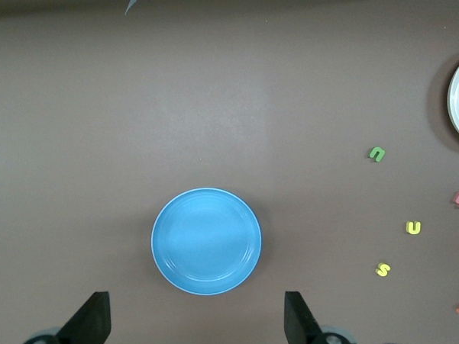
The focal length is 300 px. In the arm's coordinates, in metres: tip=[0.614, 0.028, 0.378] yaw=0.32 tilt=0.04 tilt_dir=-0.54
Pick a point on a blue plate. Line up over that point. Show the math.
Blue plate: pixel (207, 239)
Spot straight below the gripper: (206, 196)
Gap right in the picture: about 0.000 m
Gap up in the picture: about -0.081 m
Picture right, in the arm's axes = (cos(yaw), sin(yaw)) = (cos(0.32), sin(0.32)) = (0.949, 0.315)
Picture up, in the arm's axes = (-sin(yaw), cos(yaw)) = (-0.315, 0.949)
Move = gap right * picture right + gap up * picture up = 0.000 * (0.949, 0.315) + (-0.081) * (-0.315, 0.949) = (0.026, -0.077) m
New position = tip + move = (0.614, 0.028) + (0.026, -0.077) = (0.640, -0.049) m
Distance to move = sqrt(0.026^2 + (-0.077)^2) = 0.081 m
Lined up already (within 0.02 m)? 0.081 >= 0.02, so no
